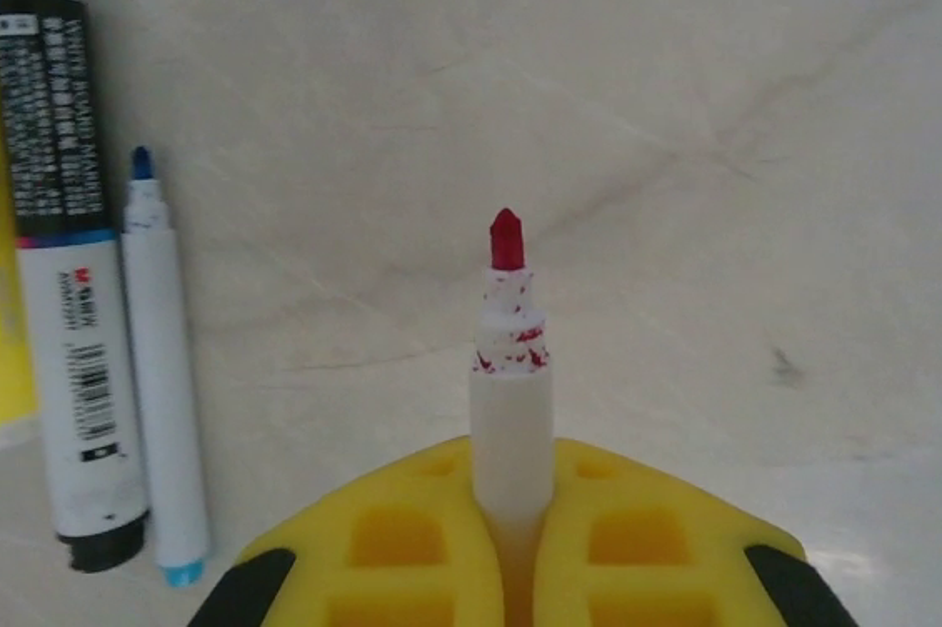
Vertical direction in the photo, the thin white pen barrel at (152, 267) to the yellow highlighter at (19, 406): down.
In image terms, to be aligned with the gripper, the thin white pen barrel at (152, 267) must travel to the right.
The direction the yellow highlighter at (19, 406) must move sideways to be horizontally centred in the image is right.
